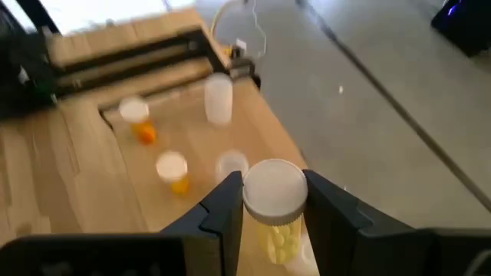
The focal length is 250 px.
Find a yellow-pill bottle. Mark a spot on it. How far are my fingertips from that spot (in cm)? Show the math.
Where the fingertips would meet: pixel (274, 180), depth ≈ 10.9 cm
Yellow-pill bottle: pixel (275, 181), depth ≈ 9.6 cm
Forward = object depth - fingertip depth = 9.6 - 10.9 = -1.3 cm
Right of the fingertips ≈ -0.1 cm
Down from the fingertips ≈ -0.2 cm
Total distance = √(forward² + right² + down²) = √((-1.3)² + (-0.1)² + (-0.2)²) = 1.3 cm
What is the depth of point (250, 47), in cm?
182.7
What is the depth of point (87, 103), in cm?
48.3
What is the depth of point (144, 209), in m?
0.27
